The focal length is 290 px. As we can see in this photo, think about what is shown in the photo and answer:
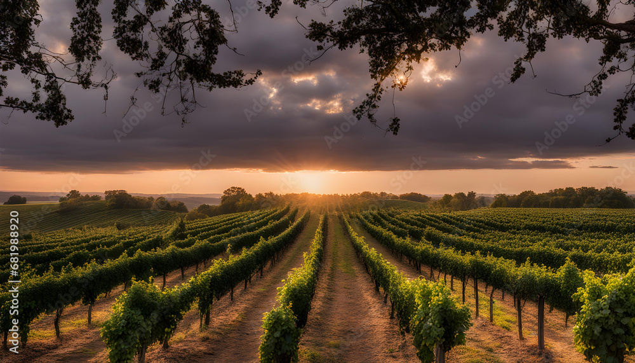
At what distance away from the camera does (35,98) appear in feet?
30.3

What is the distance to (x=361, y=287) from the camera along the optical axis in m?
22.3

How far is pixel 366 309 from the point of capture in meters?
17.7

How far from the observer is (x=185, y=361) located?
11031 mm

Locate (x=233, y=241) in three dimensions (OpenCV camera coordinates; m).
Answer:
(-9.38, 6.71, 33.00)

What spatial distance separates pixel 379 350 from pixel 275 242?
19504mm

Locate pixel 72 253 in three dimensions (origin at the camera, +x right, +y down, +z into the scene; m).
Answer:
(-23.37, 6.83, 27.97)

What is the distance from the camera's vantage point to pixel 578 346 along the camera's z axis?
8.95 meters

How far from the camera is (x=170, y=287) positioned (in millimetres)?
22766

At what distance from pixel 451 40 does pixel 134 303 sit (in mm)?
13695

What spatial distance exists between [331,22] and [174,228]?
5045 cm

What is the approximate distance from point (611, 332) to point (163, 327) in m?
14.2

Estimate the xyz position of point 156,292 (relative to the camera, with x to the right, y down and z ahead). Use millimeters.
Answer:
(-6032, 4164, 11008)

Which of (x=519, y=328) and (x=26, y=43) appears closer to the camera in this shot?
(x=26, y=43)

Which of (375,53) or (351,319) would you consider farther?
(351,319)

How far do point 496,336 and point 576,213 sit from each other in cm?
7030

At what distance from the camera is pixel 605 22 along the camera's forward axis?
8992mm

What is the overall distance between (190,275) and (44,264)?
13037 millimetres

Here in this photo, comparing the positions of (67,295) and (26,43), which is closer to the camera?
(26,43)

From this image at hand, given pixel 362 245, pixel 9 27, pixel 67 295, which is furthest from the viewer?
pixel 362 245

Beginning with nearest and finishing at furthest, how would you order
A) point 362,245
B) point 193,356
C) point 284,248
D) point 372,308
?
point 193,356, point 372,308, point 362,245, point 284,248

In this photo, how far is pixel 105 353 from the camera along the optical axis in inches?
467

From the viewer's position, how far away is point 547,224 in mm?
48000
